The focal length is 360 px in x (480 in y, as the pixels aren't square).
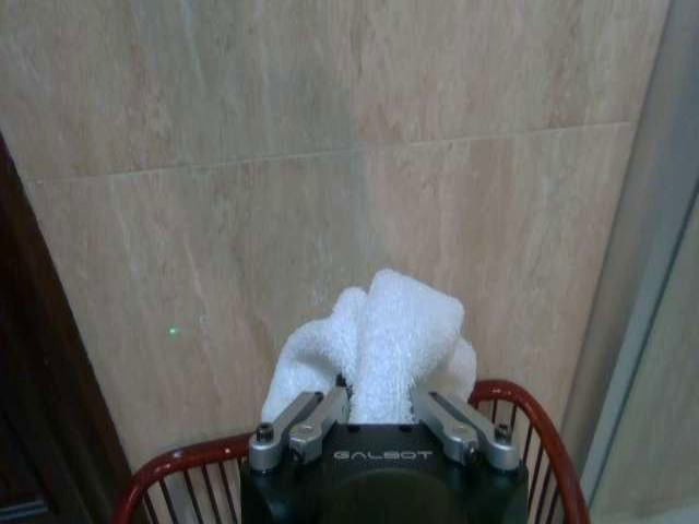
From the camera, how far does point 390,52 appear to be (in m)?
0.250

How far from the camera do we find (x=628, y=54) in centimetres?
27.1

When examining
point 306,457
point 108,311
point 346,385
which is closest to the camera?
point 306,457

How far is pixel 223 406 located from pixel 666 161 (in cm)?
40.7

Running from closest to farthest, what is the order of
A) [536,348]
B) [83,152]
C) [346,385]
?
[346,385]
[83,152]
[536,348]

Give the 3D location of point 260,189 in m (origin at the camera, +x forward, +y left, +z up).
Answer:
(0.271, 0.070, 0.045)

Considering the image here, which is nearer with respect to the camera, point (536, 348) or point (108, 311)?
point (108, 311)

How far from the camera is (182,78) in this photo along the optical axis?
239 mm

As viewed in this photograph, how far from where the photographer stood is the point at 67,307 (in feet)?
0.941

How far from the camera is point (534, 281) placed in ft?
1.099

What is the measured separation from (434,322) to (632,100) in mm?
236

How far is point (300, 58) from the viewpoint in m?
0.244

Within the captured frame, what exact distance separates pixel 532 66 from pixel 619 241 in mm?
148

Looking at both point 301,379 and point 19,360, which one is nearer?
point 301,379

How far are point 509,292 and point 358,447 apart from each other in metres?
0.250

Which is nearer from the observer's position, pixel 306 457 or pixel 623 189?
pixel 306 457

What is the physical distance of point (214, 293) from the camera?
0.297 meters

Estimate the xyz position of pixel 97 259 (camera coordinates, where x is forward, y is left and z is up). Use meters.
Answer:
(0.275, 0.198, 0.006)

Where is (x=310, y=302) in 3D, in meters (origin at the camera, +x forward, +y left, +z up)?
(0.312, 0.036, -0.022)

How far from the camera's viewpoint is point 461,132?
10.87 inches

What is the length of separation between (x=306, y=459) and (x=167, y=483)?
0.304 m

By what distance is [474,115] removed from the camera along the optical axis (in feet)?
0.894

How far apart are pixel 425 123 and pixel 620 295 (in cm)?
21.8
